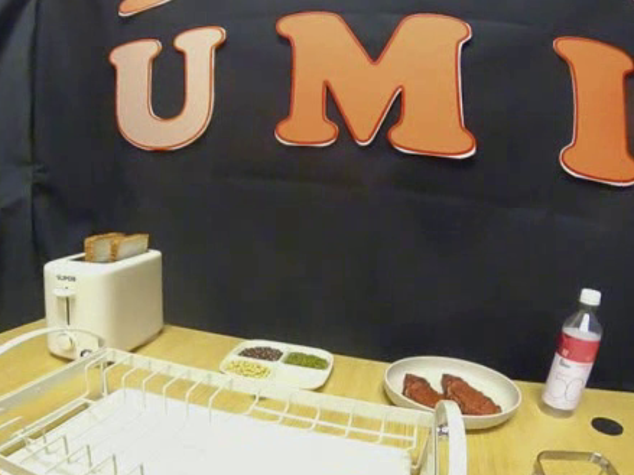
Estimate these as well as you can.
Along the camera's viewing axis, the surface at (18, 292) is 91.3 cm out.
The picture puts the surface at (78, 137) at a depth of 95.4 cm.
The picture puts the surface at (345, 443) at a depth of 43.2 cm.
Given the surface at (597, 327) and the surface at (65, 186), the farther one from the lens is the surface at (65, 186).
